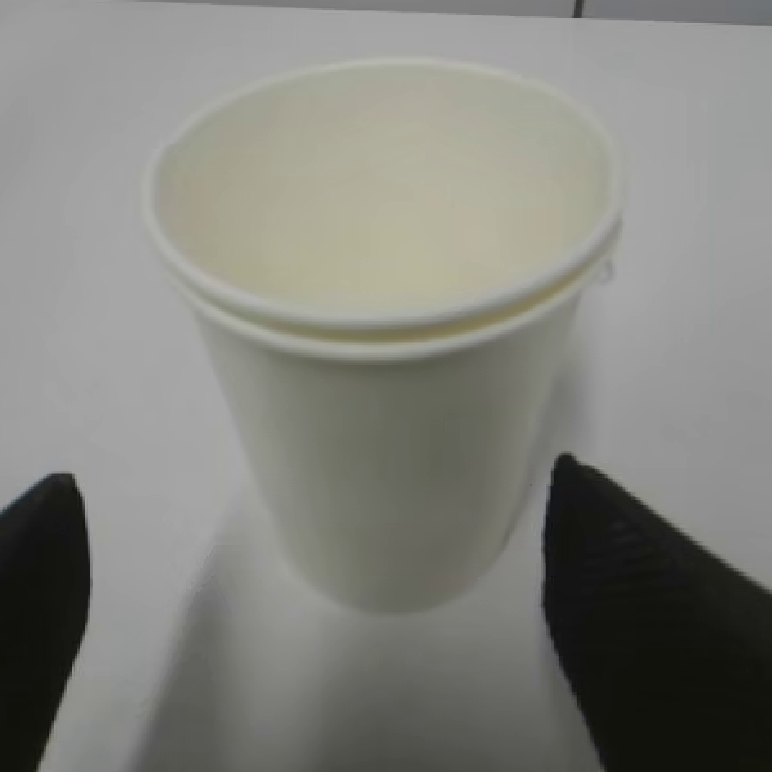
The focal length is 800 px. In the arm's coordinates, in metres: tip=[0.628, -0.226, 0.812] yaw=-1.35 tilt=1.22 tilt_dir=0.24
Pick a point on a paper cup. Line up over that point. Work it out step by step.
Paper cup: pixel (385, 337)
Where the gripper would land: (316, 518)
Error right in the picture: about 0.010 m
Error up in the picture: about 0.005 m
Picture right, in the arm's axes = (cos(yaw), sin(yaw)) = (cos(-1.35), sin(-1.35)) = (0.219, -0.976)
Picture up, in the arm's axes = (-sin(yaw), cos(yaw)) = (0.976, 0.219)
Move = error right * picture right + error up * picture up = 0.010 * (0.219, -0.976) + 0.005 * (0.976, 0.219) = (0.007, -0.009) m
Target = tip + move = (0.628, -0.226) + (0.007, -0.009) = (0.635, -0.235) m
Length of the move = sqrt(0.007^2 + (-0.009)^2) = 0.011 m
Lined up to begin with (within 0.02 m)? 0.011 < 0.02, so yes
